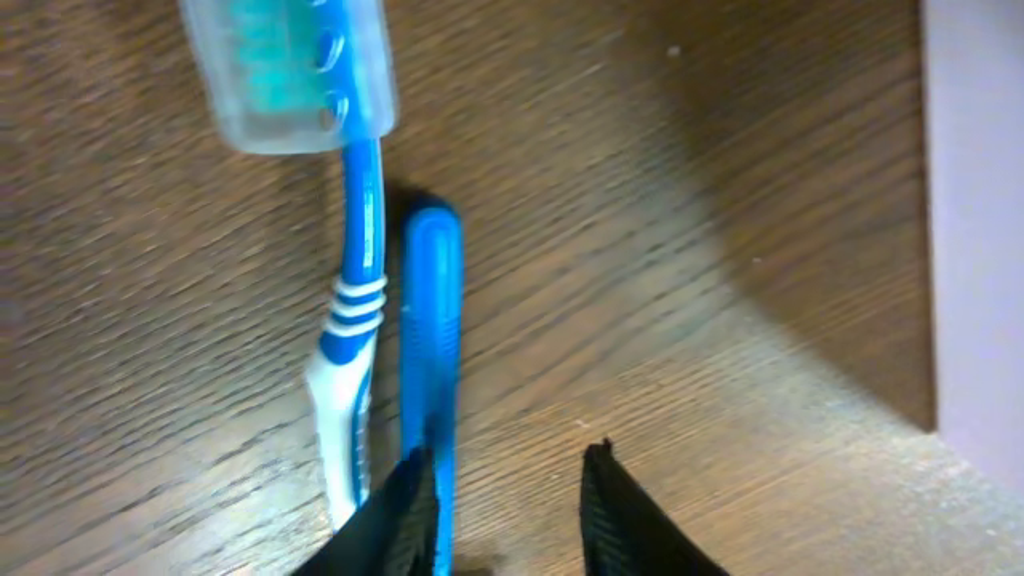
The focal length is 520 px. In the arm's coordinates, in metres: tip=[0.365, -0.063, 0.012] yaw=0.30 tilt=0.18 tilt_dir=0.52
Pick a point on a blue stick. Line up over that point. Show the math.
Blue stick: pixel (432, 320)
Going straight down, the gripper lands at: (492, 398)
Error right in the image ≈ -0.012 m
Error up in the image ≈ 0.025 m
Image right, in the arm's axes = (cos(yaw), sin(yaw)) = (cos(0.30), sin(0.30)) = (0.955, 0.296)
Image up, in the arm's axes = (-sin(yaw), cos(yaw)) = (-0.296, 0.955)
Move = error right · image right + error up · image up = -0.012 · (0.955, 0.296) + 0.025 · (-0.296, 0.955) = (-0.019, 0.020) m
Goal = tip + move = (0.365, -0.063) + (-0.019, 0.020) = (0.346, -0.043) m
Distance to move = √((-0.019)² + 0.020²) = 0.028 m
Lined up before moving (within 0.02 m)? 0.028 ≥ 0.02, so no
